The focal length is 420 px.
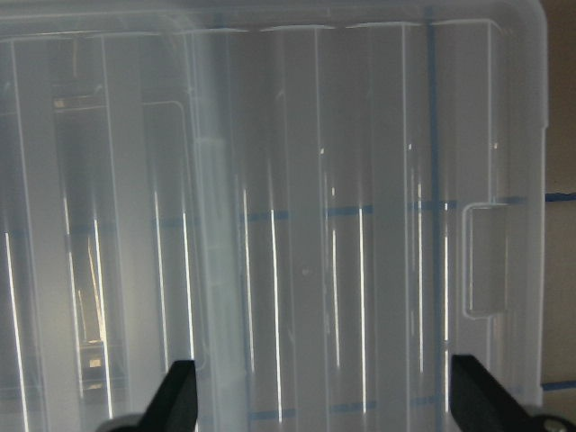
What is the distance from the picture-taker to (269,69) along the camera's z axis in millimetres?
469

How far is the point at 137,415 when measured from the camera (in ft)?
1.61

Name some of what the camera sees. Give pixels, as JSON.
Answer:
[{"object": "lid", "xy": [306, 226]}]

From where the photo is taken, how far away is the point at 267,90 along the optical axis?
471 millimetres

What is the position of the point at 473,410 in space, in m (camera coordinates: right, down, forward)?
(0.056, 0.059, 0.127)

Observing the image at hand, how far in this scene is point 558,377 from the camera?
526mm

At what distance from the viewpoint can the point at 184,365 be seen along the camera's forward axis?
0.14 meters

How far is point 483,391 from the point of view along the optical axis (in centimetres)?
12.0

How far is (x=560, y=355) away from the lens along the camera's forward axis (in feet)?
1.72

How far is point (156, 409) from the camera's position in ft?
0.37

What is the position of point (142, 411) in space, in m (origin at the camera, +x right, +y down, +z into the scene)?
(-0.174, 0.231, 0.494)

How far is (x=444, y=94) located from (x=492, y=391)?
42.9 centimetres
